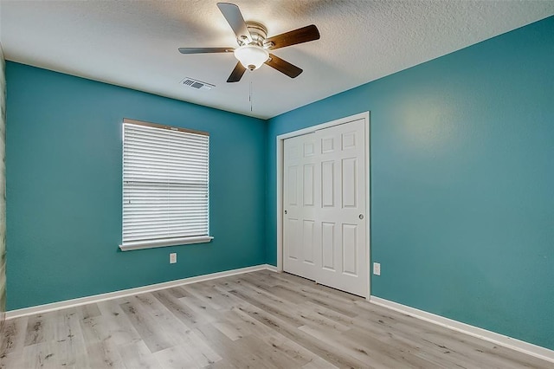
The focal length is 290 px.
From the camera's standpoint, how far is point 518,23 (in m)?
2.15

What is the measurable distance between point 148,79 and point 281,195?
2378 millimetres

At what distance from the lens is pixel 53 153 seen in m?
2.94

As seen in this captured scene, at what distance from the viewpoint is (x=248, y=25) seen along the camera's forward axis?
6.95 feet

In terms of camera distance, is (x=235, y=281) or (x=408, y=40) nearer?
(x=408, y=40)

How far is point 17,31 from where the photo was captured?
7.37 ft

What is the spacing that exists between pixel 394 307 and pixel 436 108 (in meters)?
2.02

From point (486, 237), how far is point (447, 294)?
24.2 inches

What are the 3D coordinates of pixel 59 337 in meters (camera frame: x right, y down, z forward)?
(-1.77, 1.24, 2.34)

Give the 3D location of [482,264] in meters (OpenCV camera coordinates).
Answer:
(1.71, 0.67, 2.40)

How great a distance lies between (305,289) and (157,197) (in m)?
2.18

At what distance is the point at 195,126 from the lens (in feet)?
13.0

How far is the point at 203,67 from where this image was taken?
2.86 meters

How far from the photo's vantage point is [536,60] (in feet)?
7.07

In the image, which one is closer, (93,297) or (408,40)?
(408,40)

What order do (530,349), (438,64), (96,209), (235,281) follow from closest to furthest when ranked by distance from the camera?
(530,349) → (438,64) → (96,209) → (235,281)

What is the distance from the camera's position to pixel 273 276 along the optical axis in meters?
4.14

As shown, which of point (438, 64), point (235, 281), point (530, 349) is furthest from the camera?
point (235, 281)

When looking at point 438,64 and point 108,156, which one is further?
point 108,156

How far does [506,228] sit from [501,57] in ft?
4.48

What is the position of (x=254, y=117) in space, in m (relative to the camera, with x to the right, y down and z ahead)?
(-0.37, -1.07, 4.59)

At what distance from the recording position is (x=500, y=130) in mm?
2322

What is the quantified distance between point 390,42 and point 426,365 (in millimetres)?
2464
